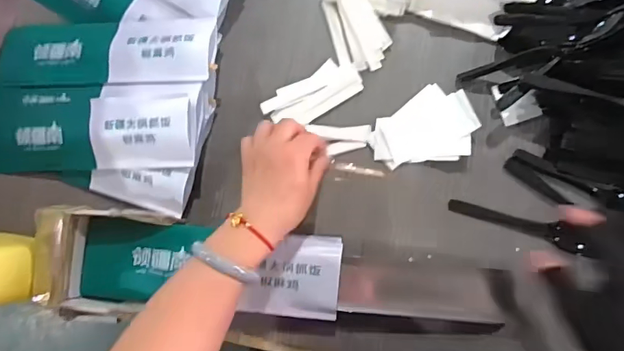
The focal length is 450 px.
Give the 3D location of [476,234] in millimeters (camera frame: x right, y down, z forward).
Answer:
(169, 60, 459)

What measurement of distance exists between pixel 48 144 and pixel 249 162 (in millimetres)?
251

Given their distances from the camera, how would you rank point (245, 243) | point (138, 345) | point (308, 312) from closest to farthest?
point (138, 345), point (245, 243), point (308, 312)

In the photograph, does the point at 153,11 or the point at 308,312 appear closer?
the point at 308,312

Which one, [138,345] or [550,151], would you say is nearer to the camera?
[138,345]

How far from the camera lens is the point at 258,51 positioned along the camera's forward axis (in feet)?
1.688

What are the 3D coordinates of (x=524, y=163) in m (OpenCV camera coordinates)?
(0.221, -0.012, 0.463)

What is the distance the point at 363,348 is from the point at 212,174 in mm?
250

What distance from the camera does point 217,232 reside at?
40.9 centimetres

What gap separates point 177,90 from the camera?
1.553 ft

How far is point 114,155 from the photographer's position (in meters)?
0.490

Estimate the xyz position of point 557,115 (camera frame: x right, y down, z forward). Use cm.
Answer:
(24.8, -6.0, 44.8)

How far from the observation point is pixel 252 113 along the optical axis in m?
0.504

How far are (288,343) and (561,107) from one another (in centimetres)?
37.0

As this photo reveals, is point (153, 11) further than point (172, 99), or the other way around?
point (153, 11)

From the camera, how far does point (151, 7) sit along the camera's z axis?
1.704ft

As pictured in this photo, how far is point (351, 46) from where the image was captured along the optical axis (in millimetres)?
496

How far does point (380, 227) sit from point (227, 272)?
0.175 m

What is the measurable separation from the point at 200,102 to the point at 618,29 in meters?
0.407

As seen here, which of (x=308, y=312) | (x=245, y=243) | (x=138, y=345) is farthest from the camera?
(x=308, y=312)

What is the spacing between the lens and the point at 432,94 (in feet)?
1.587

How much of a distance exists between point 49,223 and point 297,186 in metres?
0.262

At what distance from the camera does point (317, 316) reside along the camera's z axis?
1.460ft
